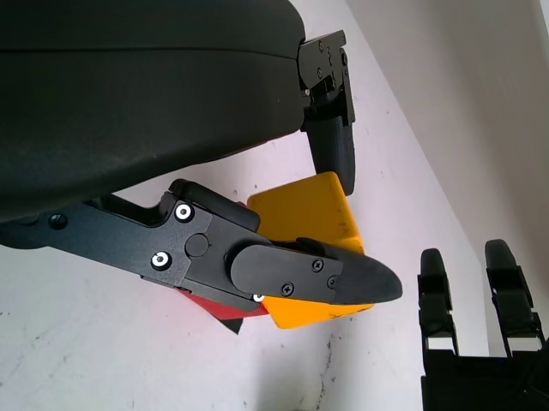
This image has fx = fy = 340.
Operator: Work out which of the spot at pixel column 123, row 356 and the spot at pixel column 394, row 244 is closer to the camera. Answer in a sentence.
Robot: The spot at pixel column 123, row 356 and the spot at pixel column 394, row 244 differ in depth, and the closer of them is the spot at pixel column 123, row 356.
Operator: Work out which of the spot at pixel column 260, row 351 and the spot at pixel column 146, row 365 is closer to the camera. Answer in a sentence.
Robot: The spot at pixel column 260, row 351 and the spot at pixel column 146, row 365 differ in depth, and the closer of them is the spot at pixel column 146, row 365.
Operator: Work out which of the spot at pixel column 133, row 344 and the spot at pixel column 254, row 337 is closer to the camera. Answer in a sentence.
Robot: The spot at pixel column 133, row 344 and the spot at pixel column 254, row 337 differ in depth, and the closer of them is the spot at pixel column 133, row 344.
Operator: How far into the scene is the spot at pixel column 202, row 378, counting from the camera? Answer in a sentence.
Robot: The range from the camera to the spot at pixel column 202, row 378 is 193 millimeters.
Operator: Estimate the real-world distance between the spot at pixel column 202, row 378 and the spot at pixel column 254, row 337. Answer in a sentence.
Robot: Between the spot at pixel column 202, row 378 and the spot at pixel column 254, row 337, the distance is 48 millimeters.
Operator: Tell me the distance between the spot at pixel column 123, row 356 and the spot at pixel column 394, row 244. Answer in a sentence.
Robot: The estimated distance from the spot at pixel column 394, row 244 to the spot at pixel column 123, row 356 is 355 millimeters.
